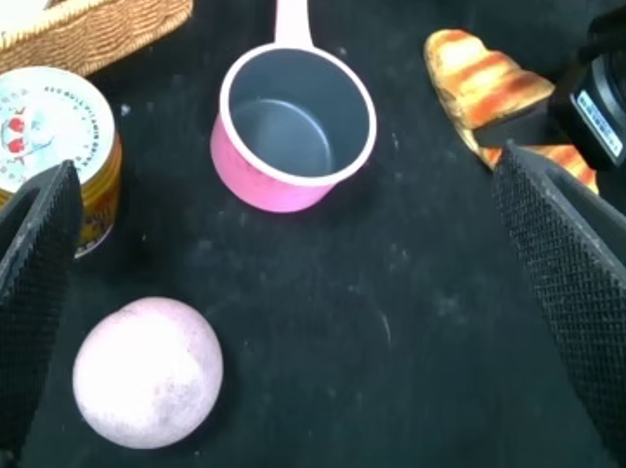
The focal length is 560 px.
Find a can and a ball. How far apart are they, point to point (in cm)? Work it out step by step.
Can: at (39, 117), depth ≈ 23.5 cm
Ball: at (146, 371), depth ≈ 24.1 cm
Difference across the image ≈ 11.8 cm
Depth difference = 24.1 - 23.5 = 0.6 cm
Distance = sqrt(difference across the image^2 + depth difference^2) = sqrt(11.8^2 + 0.6^2) = 11.8 cm
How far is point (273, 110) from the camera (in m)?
0.35
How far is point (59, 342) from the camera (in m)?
0.28
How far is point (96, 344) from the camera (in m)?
0.25
